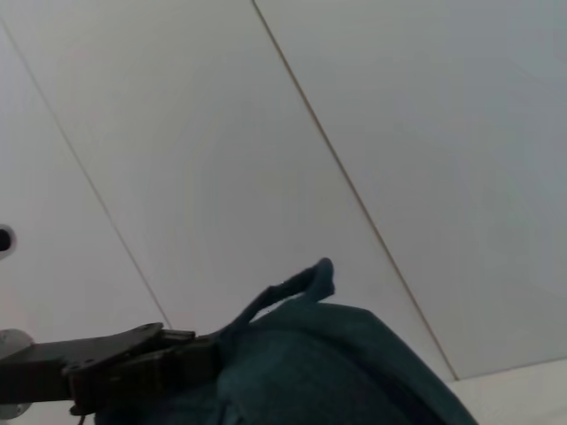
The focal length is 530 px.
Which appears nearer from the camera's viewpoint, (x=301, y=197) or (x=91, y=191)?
(x=301, y=197)

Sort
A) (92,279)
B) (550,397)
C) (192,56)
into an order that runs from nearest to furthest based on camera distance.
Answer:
1. (550,397)
2. (192,56)
3. (92,279)

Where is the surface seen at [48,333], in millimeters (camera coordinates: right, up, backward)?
(-405, -201, -910)

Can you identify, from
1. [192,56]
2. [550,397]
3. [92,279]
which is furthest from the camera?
[92,279]

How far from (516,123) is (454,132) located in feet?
0.16

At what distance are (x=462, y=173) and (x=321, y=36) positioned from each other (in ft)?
0.57

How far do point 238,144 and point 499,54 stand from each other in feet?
0.90

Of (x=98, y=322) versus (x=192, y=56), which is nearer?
(x=192, y=56)

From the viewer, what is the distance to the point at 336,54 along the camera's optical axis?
48.0 centimetres

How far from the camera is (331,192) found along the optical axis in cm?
51.7

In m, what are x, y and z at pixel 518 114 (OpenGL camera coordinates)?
(0.168, 0.073, -0.396)

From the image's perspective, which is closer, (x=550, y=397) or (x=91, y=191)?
(x=550, y=397)

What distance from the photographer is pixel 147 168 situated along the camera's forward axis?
661 millimetres

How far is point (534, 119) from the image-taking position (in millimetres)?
390

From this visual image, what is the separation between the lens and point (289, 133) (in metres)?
0.53

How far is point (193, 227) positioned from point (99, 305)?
270mm

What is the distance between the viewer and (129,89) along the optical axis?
0.64 m

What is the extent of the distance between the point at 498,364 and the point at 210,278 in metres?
0.34

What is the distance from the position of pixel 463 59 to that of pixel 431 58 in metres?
0.03

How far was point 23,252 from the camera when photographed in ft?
2.94

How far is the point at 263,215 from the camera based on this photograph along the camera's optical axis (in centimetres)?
57.2

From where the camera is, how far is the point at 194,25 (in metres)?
0.56

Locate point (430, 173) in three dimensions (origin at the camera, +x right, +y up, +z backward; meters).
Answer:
(0.119, 0.035, -0.453)
